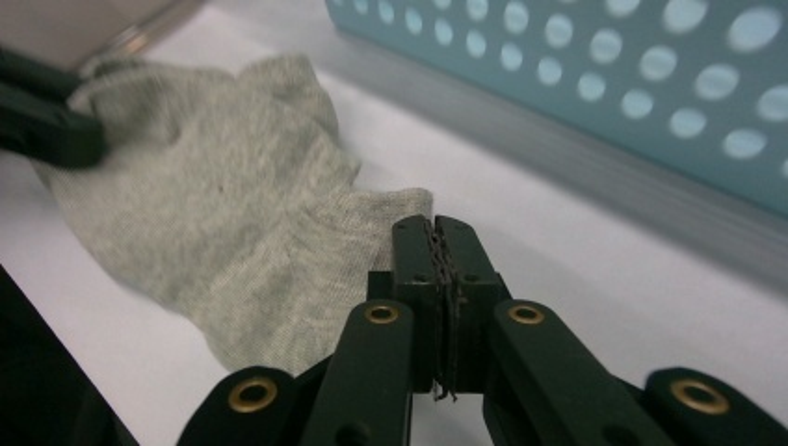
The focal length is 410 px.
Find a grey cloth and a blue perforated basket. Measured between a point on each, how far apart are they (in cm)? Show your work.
Grey cloth: pixel (220, 214), depth ~ 13.1 cm
Blue perforated basket: pixel (660, 71), depth ~ 11.3 cm
Offset in the image plane ~ 13.8 cm
Depth offset = 13.1 - 11.3 = 1.8 cm
Distance = sqrt(offset in the image plane**2 + depth offset**2) = sqrt(13.8**2 + 1.8**2) = 13.9 cm
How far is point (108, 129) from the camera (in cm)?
15.1
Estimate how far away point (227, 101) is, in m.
0.15
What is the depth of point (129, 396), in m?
0.12
